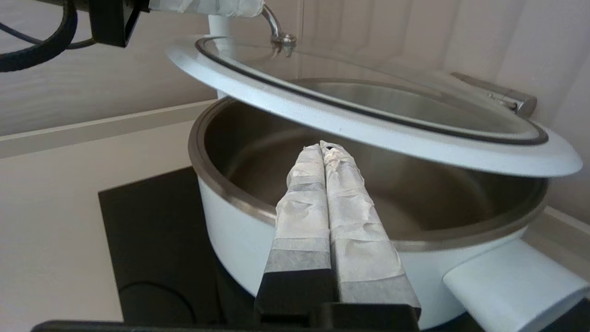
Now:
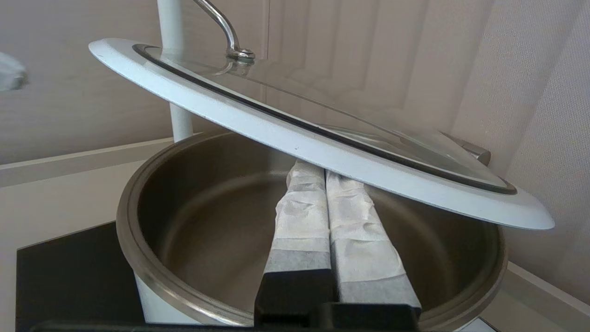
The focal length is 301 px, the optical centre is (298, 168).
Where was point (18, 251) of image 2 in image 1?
[99, 193]
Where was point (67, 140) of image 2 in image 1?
[124, 103]
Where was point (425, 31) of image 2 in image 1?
out of view
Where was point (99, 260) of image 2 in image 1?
[165, 202]
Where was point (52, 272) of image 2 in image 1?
[129, 209]
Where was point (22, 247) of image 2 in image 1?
[103, 189]
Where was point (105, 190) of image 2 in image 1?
[161, 145]
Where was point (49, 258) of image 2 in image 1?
[124, 199]
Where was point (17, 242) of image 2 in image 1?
[97, 187]
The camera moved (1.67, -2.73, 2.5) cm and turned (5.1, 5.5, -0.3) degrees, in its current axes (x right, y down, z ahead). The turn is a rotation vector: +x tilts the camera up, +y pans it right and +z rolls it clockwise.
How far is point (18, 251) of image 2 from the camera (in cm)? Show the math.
Match in image 1: (99, 193)
Lens distortion: small
With the camera's turn undone = (99, 193) rotated by (-5.1, -5.5, 0.3) degrees = (52, 222)
Parallax in x = 52 - 18 = 34 px
Pixels from centre = 52 - 298 = -246 px
Depth = (focal length * move right - pixels from centre * move ahead) / parallax = (301 * 1.67 - (-246) * 2.5) / 34 = (502.67 - (-615)) / 34 = 1117.67 / 34 = 32.9 cm
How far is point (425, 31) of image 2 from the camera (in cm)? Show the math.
Match in image 1: out of view, so can't triangulate
Depth ~ 38.7 cm
